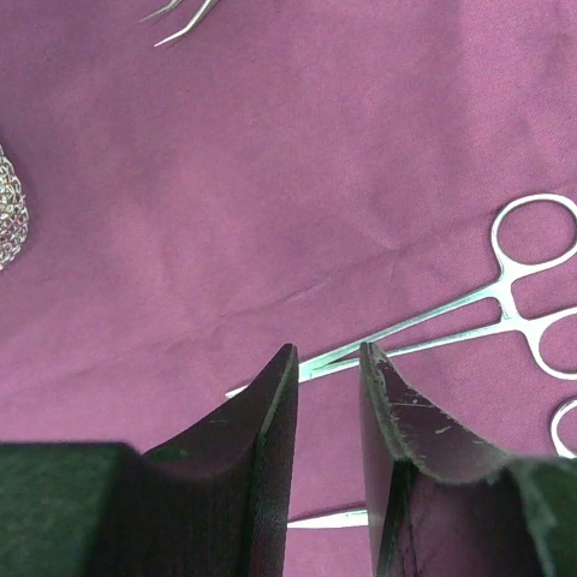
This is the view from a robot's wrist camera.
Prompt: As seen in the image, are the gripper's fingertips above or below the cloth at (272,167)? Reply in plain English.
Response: The gripper's fingertips appear below the cloth at (272,167) in the image.

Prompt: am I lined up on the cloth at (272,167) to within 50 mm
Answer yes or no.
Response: yes

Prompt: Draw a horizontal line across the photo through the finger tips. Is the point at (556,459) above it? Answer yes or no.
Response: No.

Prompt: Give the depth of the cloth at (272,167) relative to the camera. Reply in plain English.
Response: From where the picture was taken, the cloth at (272,167) is about 206 mm away.

